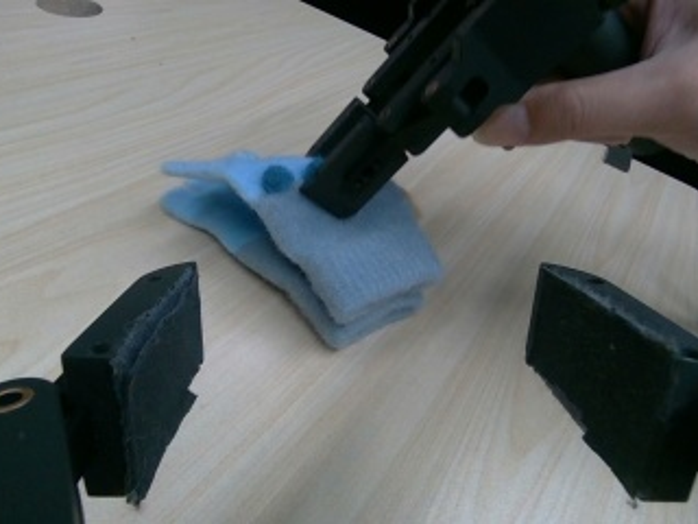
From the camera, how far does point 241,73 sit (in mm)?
365

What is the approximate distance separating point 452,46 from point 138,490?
13.9cm

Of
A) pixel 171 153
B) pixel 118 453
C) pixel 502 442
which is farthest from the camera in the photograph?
pixel 171 153

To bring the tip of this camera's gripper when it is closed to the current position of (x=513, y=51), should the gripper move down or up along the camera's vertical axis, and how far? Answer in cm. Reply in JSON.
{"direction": "up", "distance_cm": 6.8}

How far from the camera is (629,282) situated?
11.46 inches

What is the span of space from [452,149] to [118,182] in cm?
23.4

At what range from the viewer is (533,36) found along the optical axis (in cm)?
13.8

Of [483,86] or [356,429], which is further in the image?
[356,429]

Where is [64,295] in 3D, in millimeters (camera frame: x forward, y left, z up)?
(183, 114, -14)

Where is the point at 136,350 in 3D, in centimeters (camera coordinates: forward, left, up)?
(6.8, 3.1, -1.3)

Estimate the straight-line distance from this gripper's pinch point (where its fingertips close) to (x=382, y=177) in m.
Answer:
0.08

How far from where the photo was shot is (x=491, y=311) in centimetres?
24.1

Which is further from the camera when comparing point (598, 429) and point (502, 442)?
point (502, 442)

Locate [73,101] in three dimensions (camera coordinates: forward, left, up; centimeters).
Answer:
(28.0, 16.9, 9.8)

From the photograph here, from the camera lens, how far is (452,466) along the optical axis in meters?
0.17

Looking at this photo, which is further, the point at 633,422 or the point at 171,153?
the point at 171,153

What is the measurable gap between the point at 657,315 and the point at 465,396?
0.13 metres

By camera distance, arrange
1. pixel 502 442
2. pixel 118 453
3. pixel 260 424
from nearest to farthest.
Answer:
pixel 118 453 → pixel 260 424 → pixel 502 442

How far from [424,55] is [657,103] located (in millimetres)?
83

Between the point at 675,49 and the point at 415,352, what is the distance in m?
0.14

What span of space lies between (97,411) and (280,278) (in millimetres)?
139

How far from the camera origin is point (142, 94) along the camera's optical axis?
1.004 feet

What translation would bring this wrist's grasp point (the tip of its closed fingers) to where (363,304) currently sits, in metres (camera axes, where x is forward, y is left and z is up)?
(0.074, -0.002, -0.009)

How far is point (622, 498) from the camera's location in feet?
0.60

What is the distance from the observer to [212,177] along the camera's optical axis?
0.21 meters

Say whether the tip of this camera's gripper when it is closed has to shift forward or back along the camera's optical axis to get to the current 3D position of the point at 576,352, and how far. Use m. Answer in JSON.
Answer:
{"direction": "back", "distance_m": 0.027}

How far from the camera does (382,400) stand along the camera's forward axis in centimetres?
18.7
